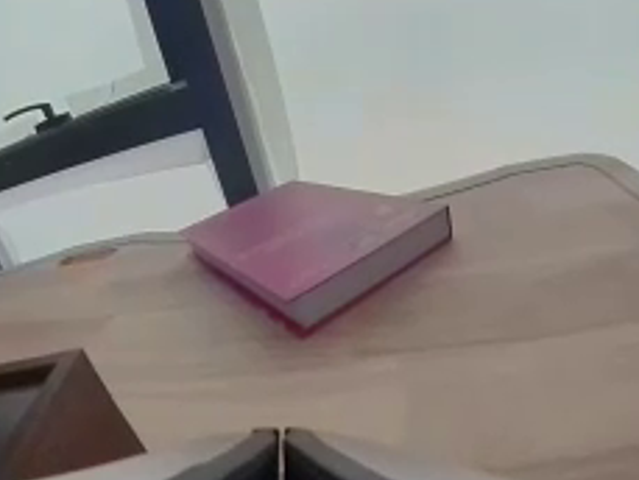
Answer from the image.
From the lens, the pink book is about 32 cm away.
